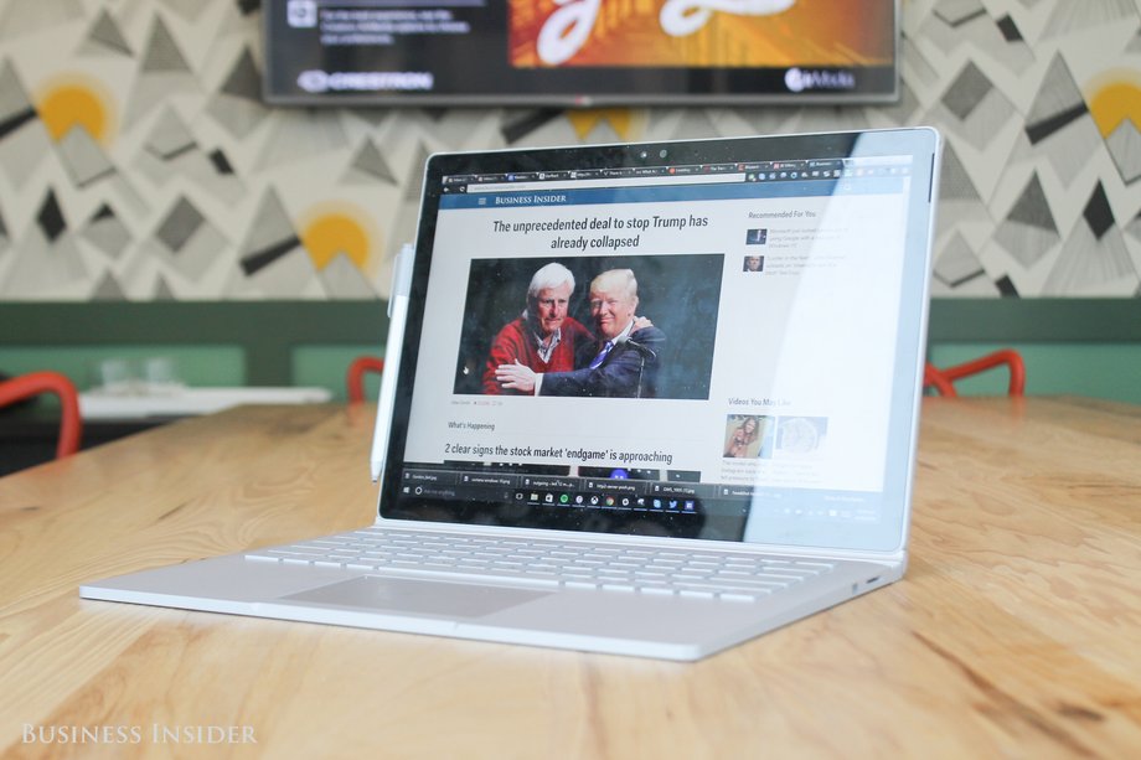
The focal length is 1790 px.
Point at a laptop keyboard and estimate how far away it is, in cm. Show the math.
Pixel: (553, 562)
Endpoints: (251, 552), (826, 572)
Size in pixels = √((826 - 251)² + (572 - 552)²) = 575 px
Physical size ≈ 27.6 cm
Distance = focal length × physical size / size in pixels = 1790 × 27.6 / 575 = 85.9 cm
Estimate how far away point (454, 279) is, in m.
1.030
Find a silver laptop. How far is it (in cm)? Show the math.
Pixel: (631, 402)
Endpoints: (86, 594), (929, 234)
Size in pixels = √((929 - 86)² + (594 - 234)²) = 917 px
Physical size ≈ 48.2 cm
Distance = focal length × physical size / size in pixels = 1790 × 48.2 / 917 = 94.1 cm
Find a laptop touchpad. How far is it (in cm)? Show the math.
Pixel: (416, 595)
Endpoints: (282, 598), (545, 595)
Size in pixels = √((545 - 282)² + (598 - 595)²) = 263 px
Physical size ≈ 11.7 cm
Distance = focal length × physical size / size in pixels = 1790 × 11.7 / 263 = 79.6 cm
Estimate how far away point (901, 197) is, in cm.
92.5
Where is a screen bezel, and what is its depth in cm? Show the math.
Pixel: (716, 153)
Endpoints: (418, 262), (924, 306)
Size in pixels = √((924 - 418)² + (306 - 262)²) = 508 px
Physical size ≈ 26.7 cm
Distance = focal length × physical size / size in pixels = 1790 × 26.7 / 508 = 94.1 cm
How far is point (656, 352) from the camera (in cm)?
95.9
